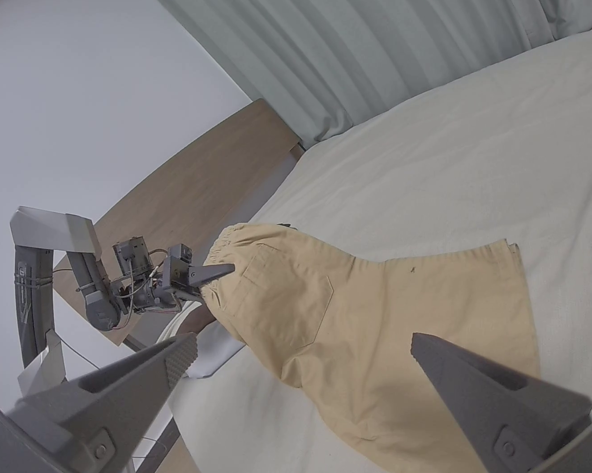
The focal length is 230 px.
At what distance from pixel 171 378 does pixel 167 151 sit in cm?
122.0

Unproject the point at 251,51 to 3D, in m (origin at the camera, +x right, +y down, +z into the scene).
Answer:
(-0.266, -1.075, 1.104)

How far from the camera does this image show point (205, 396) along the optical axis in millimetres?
411

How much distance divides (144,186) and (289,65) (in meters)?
1.00

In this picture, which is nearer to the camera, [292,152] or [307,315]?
[307,315]

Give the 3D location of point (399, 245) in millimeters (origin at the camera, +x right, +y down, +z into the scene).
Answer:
(178, 17, 378)

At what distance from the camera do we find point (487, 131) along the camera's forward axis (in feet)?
1.32

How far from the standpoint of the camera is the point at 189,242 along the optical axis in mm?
991

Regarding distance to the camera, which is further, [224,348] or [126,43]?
[126,43]

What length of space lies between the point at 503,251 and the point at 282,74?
138.1 centimetres

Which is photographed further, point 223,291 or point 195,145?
point 195,145

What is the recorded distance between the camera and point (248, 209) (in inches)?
47.39

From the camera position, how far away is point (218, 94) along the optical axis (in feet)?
4.04

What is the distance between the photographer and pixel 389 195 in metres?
0.51

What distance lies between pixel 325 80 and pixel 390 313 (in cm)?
125.0

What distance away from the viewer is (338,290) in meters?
0.36

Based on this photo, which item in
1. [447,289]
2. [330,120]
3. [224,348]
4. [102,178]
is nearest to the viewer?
[447,289]

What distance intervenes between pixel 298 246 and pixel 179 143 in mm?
1047

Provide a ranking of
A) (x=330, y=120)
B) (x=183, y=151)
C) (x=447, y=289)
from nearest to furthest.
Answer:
(x=447, y=289) → (x=183, y=151) → (x=330, y=120)

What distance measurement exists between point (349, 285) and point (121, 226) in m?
0.94

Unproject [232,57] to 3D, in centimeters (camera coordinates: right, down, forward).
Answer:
(-39.3, -107.6, 114.7)

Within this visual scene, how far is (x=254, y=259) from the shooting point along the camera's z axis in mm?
342

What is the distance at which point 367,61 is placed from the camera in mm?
915
